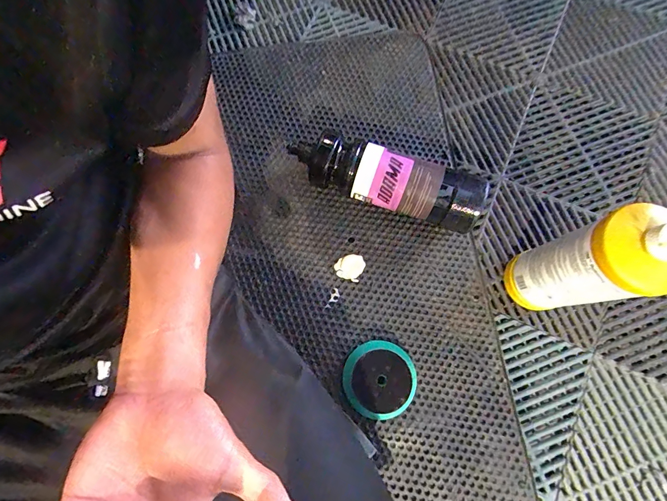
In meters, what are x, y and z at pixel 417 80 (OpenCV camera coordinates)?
(0.142, -0.287, 0.600)

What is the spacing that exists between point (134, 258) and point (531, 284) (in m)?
0.441

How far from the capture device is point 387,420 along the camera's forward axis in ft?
1.543

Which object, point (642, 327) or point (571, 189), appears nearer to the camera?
point (642, 327)

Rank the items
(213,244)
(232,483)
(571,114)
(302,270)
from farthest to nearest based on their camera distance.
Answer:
(571,114) > (302,270) > (213,244) > (232,483)

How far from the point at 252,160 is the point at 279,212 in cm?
9.6

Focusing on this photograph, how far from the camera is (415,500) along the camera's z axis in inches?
17.54

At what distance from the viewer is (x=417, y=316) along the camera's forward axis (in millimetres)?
496

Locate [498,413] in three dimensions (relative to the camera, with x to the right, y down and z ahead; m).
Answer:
(0.218, 0.215, 0.467)

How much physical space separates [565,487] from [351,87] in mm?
640

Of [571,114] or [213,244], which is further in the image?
[571,114]

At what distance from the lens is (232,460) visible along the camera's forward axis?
0.735ft

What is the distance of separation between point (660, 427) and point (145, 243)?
2.151ft

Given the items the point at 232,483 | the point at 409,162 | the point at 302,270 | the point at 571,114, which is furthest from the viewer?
the point at 571,114

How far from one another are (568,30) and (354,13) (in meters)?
0.357

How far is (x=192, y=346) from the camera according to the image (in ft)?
0.863

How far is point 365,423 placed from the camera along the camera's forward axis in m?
0.465

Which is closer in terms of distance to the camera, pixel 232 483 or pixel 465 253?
pixel 232 483

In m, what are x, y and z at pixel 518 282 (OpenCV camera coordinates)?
(0.245, 0.042, 0.469)

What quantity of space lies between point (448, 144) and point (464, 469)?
0.461m

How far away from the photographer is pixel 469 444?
1.502 feet

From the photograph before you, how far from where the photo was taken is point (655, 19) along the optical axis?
2.113ft

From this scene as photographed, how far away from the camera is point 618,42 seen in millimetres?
610
